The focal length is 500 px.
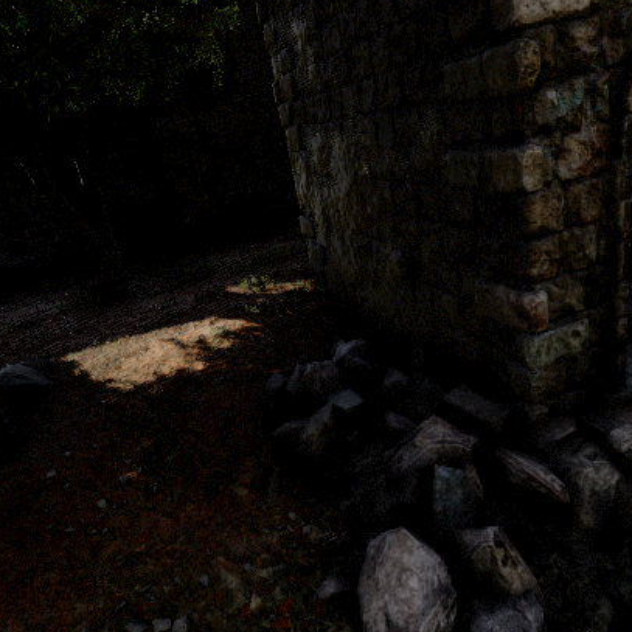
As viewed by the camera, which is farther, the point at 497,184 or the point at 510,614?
the point at 497,184

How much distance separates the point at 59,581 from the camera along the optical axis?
4.35 meters

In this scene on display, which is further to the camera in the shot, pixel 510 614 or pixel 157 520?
pixel 157 520

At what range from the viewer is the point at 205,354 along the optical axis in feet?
25.9

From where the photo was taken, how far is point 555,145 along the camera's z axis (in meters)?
4.32

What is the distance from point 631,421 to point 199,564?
4288mm

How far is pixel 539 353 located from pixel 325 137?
459cm

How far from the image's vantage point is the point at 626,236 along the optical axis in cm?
489

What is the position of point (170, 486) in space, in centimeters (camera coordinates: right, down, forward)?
(-160, 184, 527)

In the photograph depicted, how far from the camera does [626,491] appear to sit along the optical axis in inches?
184

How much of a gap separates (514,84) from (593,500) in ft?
11.8

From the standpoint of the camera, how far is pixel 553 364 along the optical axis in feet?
16.6

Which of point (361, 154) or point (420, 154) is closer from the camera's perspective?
point (420, 154)

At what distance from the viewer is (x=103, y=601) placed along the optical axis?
4.23 m

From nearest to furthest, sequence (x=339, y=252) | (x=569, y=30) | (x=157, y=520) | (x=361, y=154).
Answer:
(x=569, y=30)
(x=157, y=520)
(x=361, y=154)
(x=339, y=252)

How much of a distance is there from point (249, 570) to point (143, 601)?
946mm

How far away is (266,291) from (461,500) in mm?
6946

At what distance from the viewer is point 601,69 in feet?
14.0

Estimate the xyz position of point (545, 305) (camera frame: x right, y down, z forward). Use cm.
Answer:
(203, -11, 473)

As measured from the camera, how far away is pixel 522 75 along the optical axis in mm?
3982

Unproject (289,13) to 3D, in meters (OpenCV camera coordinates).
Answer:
(-0.44, -4.66, 7.52)

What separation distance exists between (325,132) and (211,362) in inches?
156

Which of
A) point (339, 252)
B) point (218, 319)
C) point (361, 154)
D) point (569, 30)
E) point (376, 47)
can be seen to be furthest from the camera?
point (218, 319)
